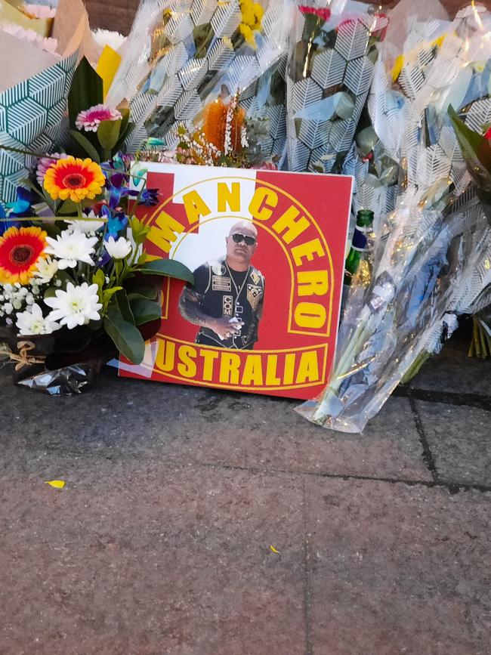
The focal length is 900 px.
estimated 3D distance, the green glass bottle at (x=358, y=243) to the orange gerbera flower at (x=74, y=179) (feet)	1.5
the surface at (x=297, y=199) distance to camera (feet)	4.4
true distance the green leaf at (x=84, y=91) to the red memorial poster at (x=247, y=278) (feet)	1.2
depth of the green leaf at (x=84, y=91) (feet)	4.4
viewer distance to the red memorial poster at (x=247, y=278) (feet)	4.5
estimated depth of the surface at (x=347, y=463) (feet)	4.2
